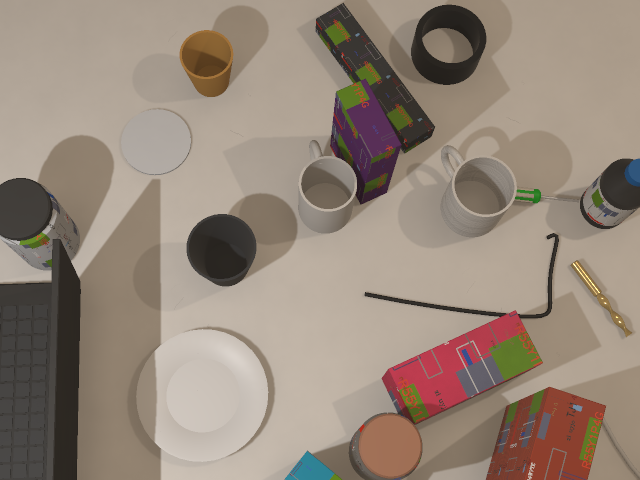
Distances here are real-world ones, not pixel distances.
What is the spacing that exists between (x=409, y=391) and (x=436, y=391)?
31 millimetres

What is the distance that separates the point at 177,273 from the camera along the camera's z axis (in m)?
1.19

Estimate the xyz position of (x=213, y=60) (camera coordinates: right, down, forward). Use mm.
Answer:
(-141, -238, 1256)

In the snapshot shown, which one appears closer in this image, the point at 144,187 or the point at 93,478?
the point at 93,478

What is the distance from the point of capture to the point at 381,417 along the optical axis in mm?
1011

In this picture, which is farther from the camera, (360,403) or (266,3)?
(266,3)

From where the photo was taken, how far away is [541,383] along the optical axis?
3.840 ft

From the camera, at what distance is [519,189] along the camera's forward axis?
121.7cm

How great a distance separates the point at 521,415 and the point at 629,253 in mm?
297

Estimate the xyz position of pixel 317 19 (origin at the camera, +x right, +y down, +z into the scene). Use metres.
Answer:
(-0.003, -0.292, 1.253)

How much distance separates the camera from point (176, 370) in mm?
1158

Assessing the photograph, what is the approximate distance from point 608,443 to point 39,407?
689mm

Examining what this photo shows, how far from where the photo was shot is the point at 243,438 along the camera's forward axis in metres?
1.13

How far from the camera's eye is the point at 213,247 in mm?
1199

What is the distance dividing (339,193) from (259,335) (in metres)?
0.21

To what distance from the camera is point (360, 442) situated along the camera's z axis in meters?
1.00

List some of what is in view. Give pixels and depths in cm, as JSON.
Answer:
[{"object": "jar", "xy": [34, 222], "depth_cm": 105.3}, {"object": "box", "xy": [364, 139], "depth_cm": 106.3}]

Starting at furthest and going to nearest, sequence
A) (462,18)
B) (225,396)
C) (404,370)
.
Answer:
(462,18), (225,396), (404,370)
